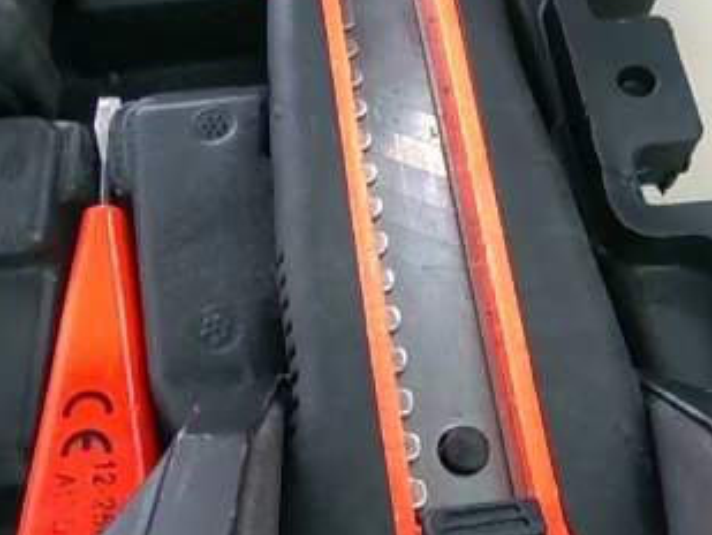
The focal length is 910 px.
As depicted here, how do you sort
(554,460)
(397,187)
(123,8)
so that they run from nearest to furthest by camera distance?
(554,460) < (397,187) < (123,8)

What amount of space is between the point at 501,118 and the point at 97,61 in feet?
0.214

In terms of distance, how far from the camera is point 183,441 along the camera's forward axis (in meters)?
0.091

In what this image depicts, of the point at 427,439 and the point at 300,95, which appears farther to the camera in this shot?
the point at 300,95

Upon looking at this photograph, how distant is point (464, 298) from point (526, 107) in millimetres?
28

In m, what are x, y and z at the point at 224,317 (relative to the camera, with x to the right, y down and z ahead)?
(-0.015, 0.006, 0.105)

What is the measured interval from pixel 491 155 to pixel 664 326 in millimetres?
30

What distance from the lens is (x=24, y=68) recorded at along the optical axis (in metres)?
0.126

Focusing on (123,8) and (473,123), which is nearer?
(473,123)

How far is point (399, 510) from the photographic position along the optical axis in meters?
0.092

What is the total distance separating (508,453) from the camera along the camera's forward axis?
0.097 m

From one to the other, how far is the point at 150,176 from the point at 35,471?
3.9 cm

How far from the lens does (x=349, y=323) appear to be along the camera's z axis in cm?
10.5

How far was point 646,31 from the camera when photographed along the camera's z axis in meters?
0.115

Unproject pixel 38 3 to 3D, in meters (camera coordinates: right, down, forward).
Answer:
(-0.045, -0.037, 0.133)

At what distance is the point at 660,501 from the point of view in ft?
0.303

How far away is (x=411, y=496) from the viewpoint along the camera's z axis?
0.305ft
